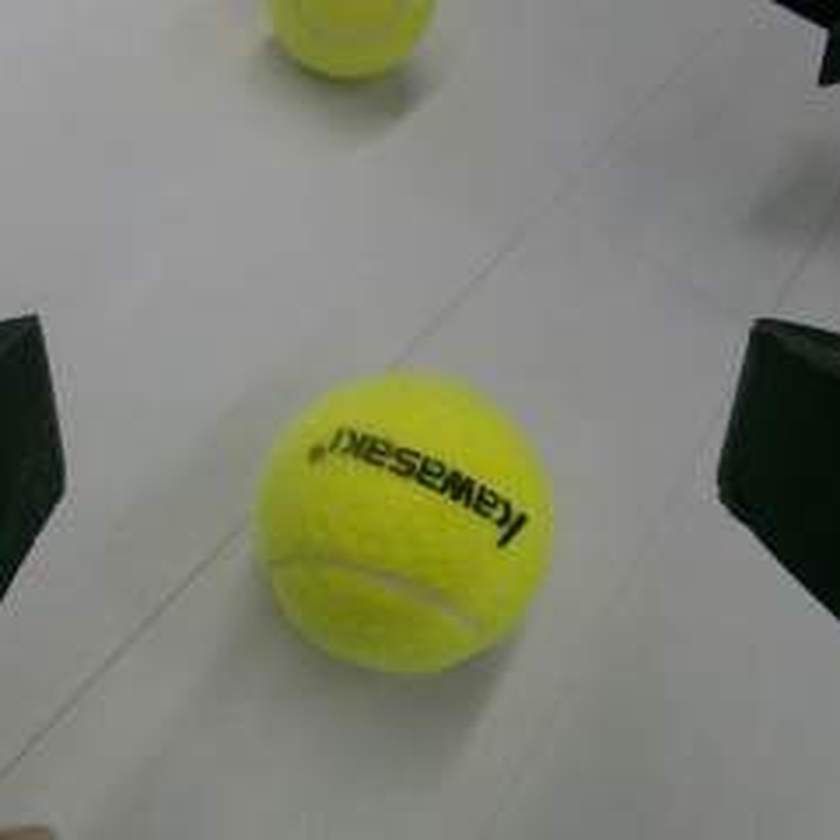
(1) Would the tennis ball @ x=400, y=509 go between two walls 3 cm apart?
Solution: nope
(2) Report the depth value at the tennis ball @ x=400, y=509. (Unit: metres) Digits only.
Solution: 0.144
